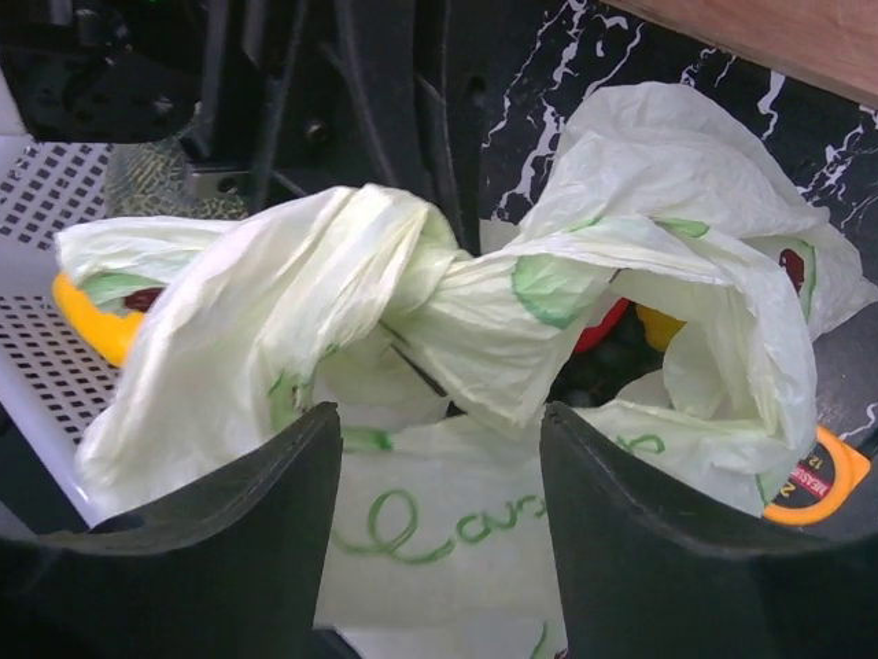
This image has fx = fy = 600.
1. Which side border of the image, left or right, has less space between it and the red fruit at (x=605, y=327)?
right
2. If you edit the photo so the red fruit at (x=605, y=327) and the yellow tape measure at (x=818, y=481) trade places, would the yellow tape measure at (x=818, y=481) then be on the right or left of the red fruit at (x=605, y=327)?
left
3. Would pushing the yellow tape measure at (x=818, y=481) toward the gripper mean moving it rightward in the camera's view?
no
